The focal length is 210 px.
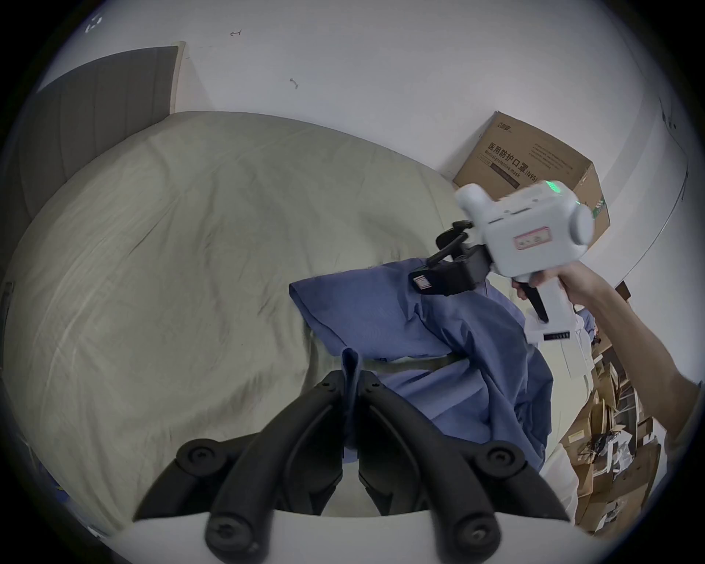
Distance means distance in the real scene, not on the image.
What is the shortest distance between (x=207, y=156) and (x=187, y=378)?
16.79 inches

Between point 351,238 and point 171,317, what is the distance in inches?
9.79

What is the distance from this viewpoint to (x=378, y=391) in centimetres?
8.1

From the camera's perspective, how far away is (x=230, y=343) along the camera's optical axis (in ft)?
0.516

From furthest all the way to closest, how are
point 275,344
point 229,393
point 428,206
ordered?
point 428,206 → point 275,344 → point 229,393

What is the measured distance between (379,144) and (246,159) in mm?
725

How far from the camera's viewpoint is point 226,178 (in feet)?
0.944

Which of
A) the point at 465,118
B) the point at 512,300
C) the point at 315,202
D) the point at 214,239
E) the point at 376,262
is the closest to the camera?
the point at 214,239

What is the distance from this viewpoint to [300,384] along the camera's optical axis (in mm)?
161

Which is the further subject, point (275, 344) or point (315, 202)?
point (315, 202)

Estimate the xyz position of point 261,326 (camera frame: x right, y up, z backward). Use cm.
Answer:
(-8.4, -4.1, -17.8)

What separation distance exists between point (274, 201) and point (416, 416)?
32.3cm

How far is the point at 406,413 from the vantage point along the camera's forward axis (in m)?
0.066

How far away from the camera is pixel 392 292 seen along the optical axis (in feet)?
0.814

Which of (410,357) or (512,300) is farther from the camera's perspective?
(512,300)

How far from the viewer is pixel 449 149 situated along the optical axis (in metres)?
0.862

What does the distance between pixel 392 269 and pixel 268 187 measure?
0.246 m

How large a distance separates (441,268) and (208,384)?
0.250m

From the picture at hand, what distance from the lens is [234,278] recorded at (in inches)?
7.68

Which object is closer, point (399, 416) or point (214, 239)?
point (399, 416)

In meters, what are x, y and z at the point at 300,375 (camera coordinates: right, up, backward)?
(-0.046, -0.080, -0.166)

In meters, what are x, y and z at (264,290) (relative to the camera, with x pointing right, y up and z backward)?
(-0.091, -0.008, -0.201)

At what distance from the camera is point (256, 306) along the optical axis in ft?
0.616
